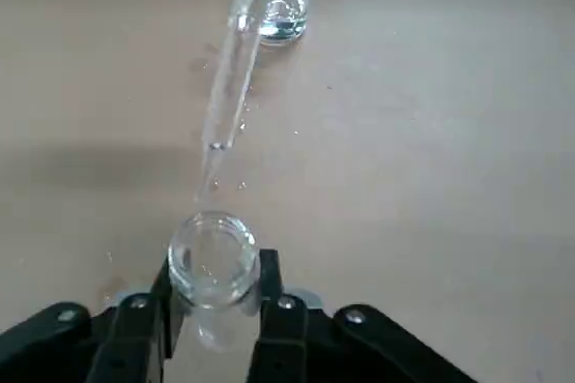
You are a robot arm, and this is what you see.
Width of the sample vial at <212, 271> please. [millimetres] 28 millimetres.
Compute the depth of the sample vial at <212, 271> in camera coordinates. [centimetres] 13.2 centimetres.
